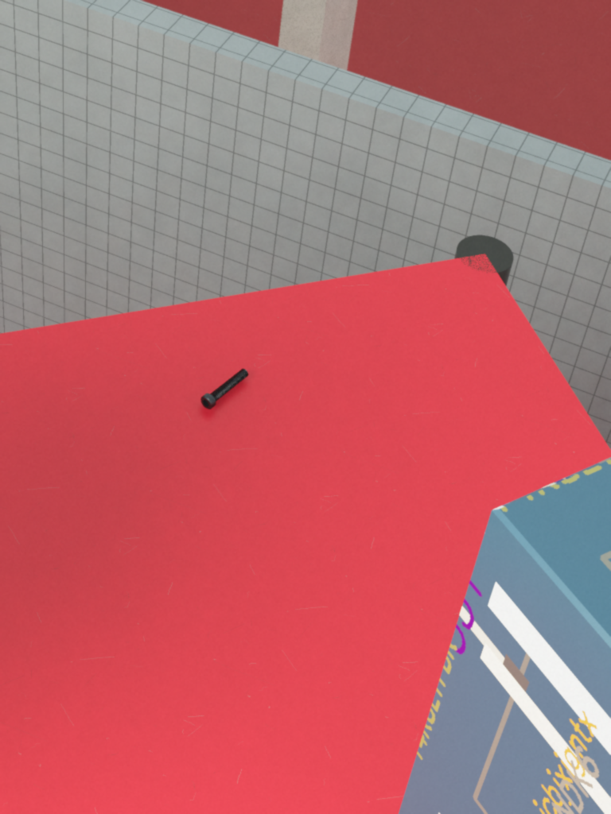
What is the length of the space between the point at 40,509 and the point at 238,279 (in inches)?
15.87

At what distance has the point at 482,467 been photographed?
458 millimetres

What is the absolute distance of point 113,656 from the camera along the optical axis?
1.309 ft

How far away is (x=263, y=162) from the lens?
76.0cm

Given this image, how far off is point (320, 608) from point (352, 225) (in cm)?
37.5

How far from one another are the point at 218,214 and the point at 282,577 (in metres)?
0.401

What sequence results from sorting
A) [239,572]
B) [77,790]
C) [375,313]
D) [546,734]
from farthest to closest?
[375,313] → [239,572] → [77,790] → [546,734]

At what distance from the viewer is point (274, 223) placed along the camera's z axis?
78.3cm

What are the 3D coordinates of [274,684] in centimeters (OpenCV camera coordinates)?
(-0.8, 7.2, 39.8)

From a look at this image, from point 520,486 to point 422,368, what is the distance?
53 mm

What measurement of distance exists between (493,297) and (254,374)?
90mm

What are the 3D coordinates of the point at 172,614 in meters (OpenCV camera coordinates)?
(-0.035, 0.055, 0.410)

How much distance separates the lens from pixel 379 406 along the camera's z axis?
47.1cm

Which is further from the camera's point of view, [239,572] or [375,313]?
[375,313]

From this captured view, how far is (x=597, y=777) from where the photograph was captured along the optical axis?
0.833 feet

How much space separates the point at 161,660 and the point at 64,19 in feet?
1.448

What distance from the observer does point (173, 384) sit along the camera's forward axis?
1.536ft

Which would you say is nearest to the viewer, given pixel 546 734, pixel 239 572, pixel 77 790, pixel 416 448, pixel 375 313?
pixel 546 734

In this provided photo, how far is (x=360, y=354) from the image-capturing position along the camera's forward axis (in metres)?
0.486

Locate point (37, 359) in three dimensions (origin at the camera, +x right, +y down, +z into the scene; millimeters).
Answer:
(-81, -14, 469)

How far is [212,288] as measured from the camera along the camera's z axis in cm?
83.2

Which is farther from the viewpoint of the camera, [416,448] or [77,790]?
[416,448]
